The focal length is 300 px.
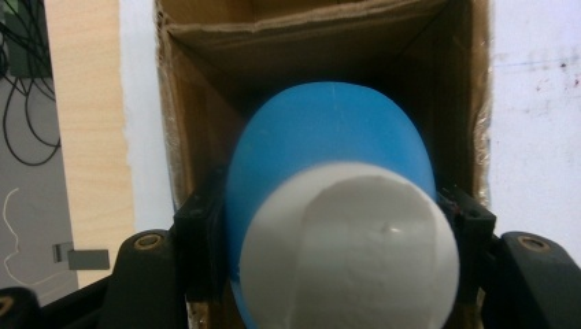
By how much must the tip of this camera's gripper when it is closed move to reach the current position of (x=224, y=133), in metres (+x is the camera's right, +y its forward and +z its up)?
(-0.036, 0.005, 0.020)

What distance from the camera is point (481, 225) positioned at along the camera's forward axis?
71 millimetres

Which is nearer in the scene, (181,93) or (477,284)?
(477,284)

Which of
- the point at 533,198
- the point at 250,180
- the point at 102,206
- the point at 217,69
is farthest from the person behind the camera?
the point at 102,206

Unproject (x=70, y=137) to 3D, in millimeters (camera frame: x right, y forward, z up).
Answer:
(-221, 297, 27)

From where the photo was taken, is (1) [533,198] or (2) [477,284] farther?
(1) [533,198]

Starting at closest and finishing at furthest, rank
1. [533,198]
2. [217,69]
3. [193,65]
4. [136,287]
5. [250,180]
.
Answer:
[136,287] < [250,180] < [193,65] < [217,69] < [533,198]

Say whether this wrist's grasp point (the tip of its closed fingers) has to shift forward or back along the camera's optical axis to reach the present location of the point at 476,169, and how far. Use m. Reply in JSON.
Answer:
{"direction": "back", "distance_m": 0.040}

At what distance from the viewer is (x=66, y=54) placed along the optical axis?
290mm

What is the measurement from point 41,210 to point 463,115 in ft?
4.67

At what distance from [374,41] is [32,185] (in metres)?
1.41

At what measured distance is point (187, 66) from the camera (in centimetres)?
10.1

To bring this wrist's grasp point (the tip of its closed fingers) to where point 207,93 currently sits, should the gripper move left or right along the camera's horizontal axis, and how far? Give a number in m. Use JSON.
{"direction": "left", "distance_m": 0.042}

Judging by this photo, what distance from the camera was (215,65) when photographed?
0.12m

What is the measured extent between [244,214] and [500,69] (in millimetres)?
258

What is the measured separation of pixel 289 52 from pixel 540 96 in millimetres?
231

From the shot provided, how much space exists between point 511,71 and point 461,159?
218 mm

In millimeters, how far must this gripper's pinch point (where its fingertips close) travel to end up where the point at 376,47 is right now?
66

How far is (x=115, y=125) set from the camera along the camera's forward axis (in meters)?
0.29

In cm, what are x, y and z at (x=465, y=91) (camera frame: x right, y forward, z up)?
(5.4, 9.1, 2.3)

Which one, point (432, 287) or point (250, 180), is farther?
point (250, 180)

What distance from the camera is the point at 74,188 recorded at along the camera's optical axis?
0.30 meters

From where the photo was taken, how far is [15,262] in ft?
3.69

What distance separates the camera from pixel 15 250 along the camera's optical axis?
112.0 centimetres

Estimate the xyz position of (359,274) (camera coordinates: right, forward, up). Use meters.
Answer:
(0.013, 0.056, -0.021)

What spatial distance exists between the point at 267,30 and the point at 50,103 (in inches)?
51.47

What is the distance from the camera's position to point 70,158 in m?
0.30
